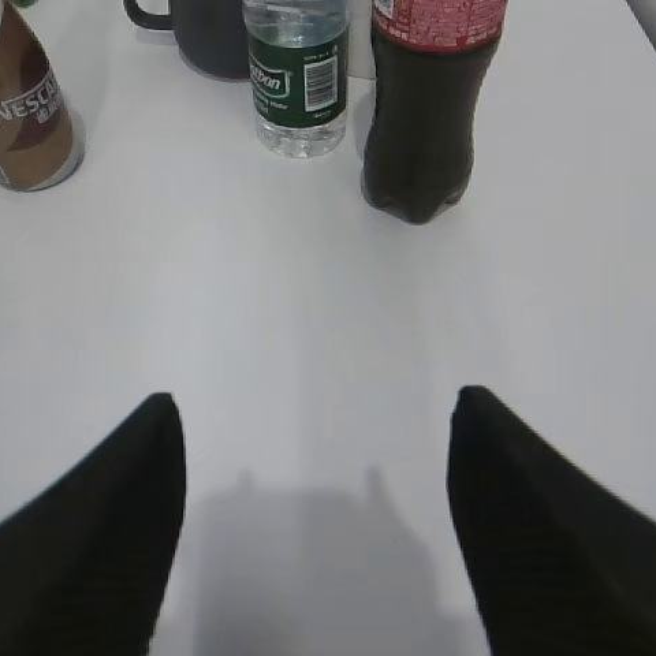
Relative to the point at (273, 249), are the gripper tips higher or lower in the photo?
The gripper tips are lower in the photo.
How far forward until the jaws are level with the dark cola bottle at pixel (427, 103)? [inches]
8.5 inches more.
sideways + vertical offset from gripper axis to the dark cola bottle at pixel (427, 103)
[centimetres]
Move 5.3 centimetres to the right and 3.0 centimetres up.
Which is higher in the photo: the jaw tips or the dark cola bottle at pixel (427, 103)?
In the photo, the dark cola bottle at pixel (427, 103) appears higher than the jaw tips.
